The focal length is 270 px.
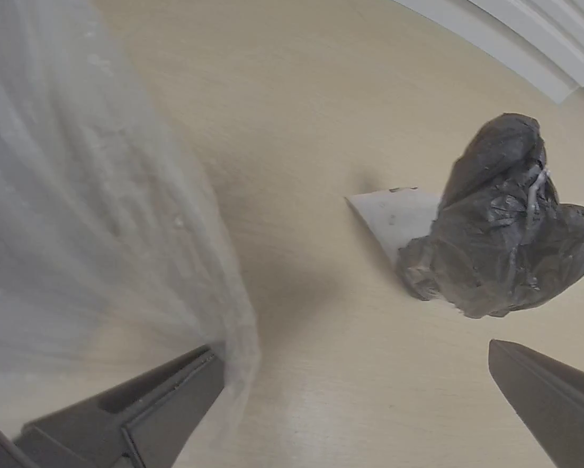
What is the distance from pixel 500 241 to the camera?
0.101 metres

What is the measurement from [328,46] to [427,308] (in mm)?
354

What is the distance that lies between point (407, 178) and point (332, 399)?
22.3 cm

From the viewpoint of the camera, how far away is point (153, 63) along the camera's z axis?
275 mm

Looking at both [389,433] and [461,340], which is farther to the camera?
[461,340]

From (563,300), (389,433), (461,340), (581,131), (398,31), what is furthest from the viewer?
(581,131)

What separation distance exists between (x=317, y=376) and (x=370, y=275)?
94mm

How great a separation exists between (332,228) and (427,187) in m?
0.123

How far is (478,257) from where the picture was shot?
4.37 inches

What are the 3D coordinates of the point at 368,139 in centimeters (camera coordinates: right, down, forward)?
(8.2, -10.3, 28.0)

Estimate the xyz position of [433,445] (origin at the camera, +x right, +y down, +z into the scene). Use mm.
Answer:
(110, 186, 182)

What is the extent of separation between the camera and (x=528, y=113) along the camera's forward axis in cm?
37.8

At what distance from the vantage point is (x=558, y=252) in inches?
3.22

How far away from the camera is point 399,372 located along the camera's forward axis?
20.3 centimetres

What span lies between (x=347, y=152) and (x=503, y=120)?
181 millimetres

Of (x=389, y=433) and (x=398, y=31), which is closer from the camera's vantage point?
(x=389, y=433)

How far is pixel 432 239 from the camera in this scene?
0.148 metres

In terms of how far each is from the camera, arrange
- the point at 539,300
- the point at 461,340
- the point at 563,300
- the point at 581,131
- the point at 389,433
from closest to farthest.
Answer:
the point at 539,300, the point at 389,433, the point at 461,340, the point at 563,300, the point at 581,131

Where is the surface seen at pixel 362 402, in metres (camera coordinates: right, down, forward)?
(0.049, 0.133, 0.193)

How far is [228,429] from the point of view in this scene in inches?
7.01

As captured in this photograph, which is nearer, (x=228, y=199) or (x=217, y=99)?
(x=228, y=199)

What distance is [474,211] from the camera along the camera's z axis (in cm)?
11.0

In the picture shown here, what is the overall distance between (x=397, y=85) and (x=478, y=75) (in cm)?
22.9
